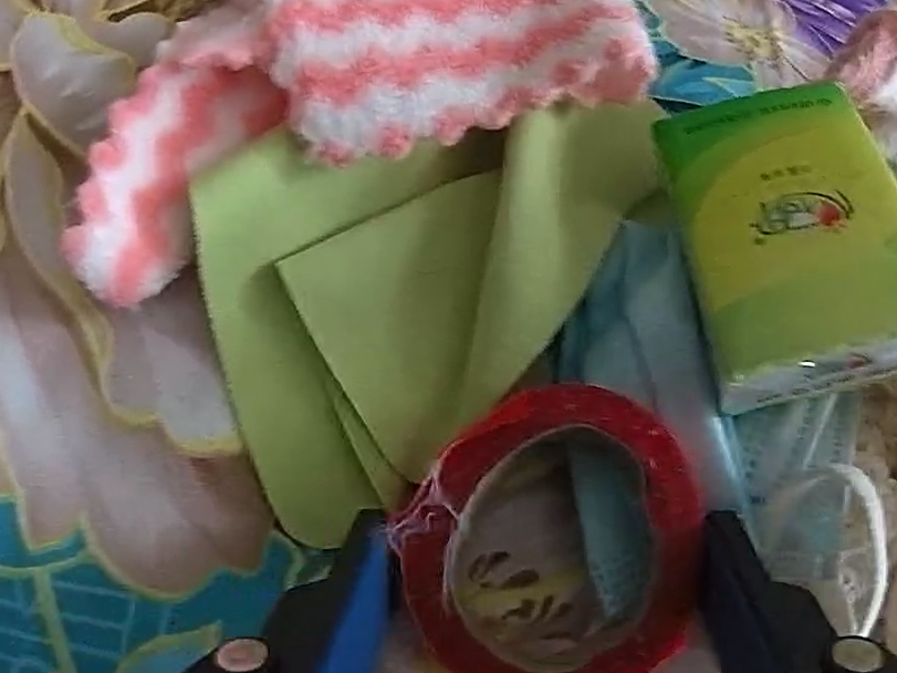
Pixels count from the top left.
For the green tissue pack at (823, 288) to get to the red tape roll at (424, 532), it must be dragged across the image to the left.
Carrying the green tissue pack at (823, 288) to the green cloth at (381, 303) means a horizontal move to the left in the frame.
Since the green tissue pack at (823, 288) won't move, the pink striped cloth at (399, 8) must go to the right in the image to meet it.
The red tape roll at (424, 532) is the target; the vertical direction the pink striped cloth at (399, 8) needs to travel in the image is down.
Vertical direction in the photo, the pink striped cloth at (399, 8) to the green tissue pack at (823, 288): down.
